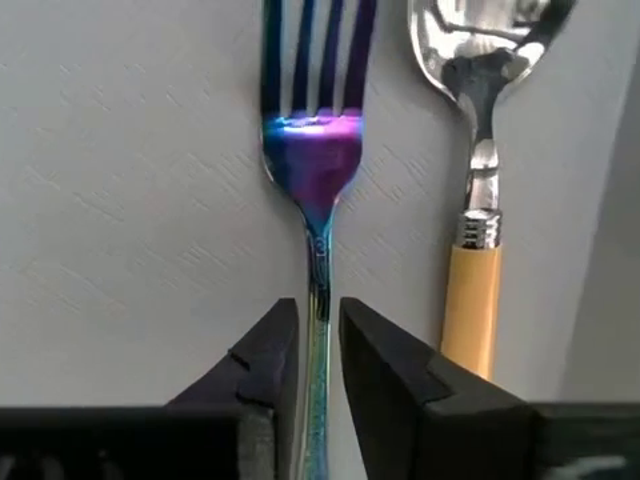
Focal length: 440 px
Using only one horizontal arrow key, which one, right or left, walks a crosshair from the spoon at (482, 39) onto the fork at (310, 134)?
Left
Which side of the fork at (310, 134), left or right from the camera's view, is farther from the spoon at (482, 39) for a hand to reach in?
Left
